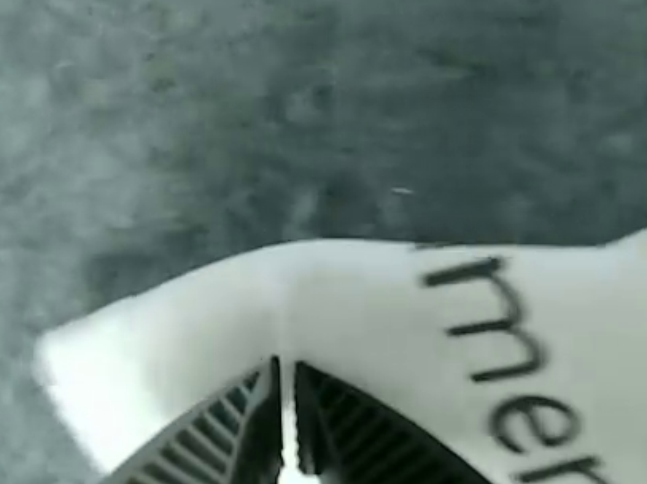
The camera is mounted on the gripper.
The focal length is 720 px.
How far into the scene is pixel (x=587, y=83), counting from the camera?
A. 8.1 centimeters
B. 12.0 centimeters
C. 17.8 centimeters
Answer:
B
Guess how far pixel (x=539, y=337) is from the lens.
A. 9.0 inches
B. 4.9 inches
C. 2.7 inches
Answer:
B
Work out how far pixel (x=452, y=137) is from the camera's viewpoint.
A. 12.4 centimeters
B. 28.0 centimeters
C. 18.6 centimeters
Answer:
A
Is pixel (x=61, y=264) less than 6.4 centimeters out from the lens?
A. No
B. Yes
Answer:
A
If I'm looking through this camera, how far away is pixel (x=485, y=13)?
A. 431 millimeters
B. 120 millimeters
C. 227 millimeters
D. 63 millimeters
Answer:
B
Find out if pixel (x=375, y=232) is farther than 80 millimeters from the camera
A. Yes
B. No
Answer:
A
